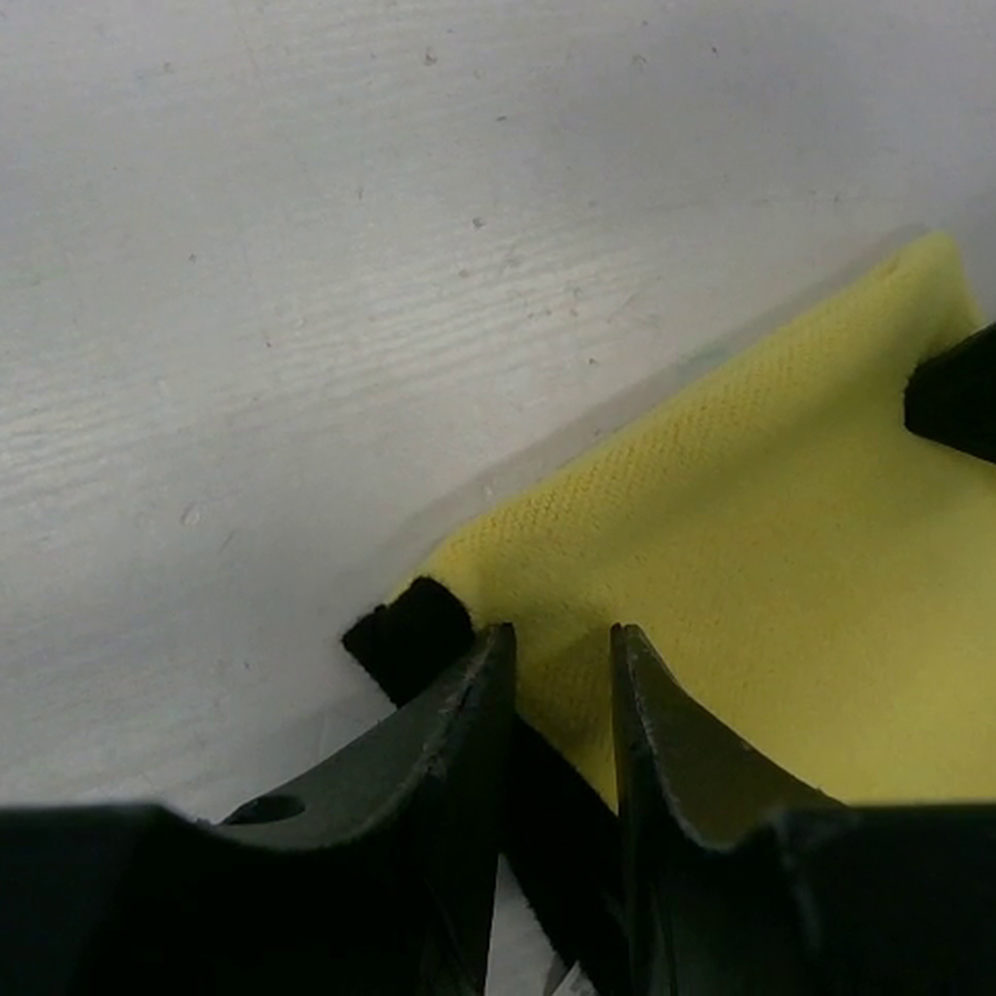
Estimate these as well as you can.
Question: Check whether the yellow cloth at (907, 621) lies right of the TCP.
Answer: yep

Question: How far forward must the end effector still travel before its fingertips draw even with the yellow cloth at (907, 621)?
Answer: 0.7 in

